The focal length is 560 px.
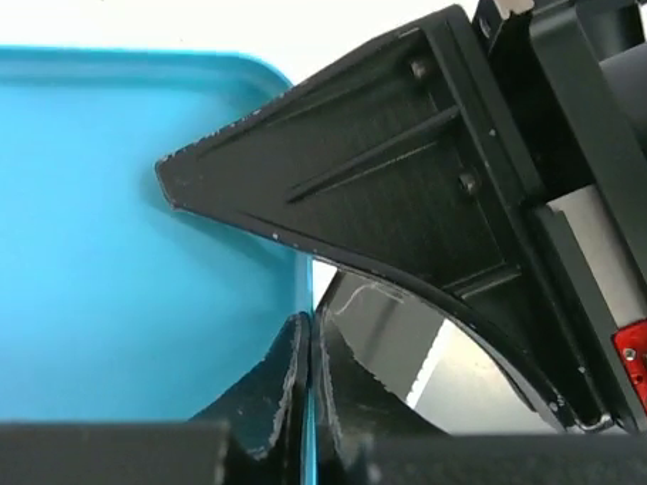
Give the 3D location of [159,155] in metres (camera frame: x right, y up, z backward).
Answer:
(-0.044, 0.023, -0.149)

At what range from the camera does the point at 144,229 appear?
155 mm

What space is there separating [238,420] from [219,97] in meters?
0.093

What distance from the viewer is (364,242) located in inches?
5.40

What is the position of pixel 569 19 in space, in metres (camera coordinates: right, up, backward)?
(0.049, 0.044, -0.111)

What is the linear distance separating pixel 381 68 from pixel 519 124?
3.5 cm

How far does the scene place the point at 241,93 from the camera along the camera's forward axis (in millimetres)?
142

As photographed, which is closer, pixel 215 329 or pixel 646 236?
pixel 646 236

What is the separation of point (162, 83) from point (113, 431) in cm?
12.7

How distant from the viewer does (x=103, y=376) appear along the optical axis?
0.543 ft

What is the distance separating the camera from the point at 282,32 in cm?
42.3

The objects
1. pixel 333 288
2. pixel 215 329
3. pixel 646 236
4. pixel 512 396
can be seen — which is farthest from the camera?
pixel 512 396

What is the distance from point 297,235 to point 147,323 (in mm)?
55

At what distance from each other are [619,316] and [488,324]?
2.6 cm

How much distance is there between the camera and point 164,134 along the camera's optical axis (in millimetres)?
148

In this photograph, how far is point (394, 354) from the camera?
48.7 cm

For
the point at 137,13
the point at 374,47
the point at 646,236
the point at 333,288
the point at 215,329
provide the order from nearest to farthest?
the point at 646,236
the point at 374,47
the point at 215,329
the point at 137,13
the point at 333,288

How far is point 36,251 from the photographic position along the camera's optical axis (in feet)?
0.527

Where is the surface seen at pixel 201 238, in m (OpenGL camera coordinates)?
(-0.034, 0.001, -0.153)

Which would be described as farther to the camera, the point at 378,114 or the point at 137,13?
the point at 137,13

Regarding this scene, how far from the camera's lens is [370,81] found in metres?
0.137

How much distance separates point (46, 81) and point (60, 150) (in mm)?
18

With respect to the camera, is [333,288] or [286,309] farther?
[333,288]
